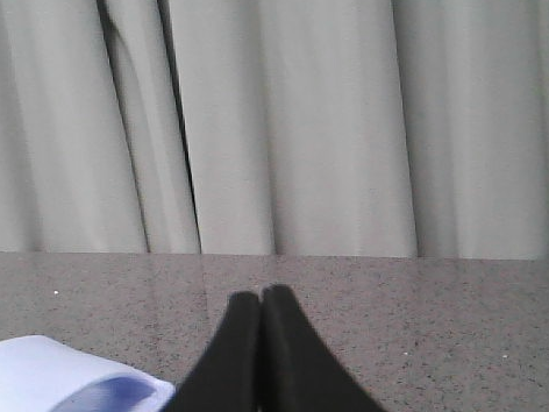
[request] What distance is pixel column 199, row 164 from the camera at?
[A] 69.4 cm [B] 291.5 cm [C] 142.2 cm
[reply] A
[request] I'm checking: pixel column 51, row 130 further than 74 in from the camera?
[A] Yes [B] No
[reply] B
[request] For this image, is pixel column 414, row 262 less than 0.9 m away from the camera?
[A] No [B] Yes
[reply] B
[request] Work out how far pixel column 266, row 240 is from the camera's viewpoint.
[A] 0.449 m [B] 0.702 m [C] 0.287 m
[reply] B
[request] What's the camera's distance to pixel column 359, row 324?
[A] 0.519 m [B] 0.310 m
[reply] A
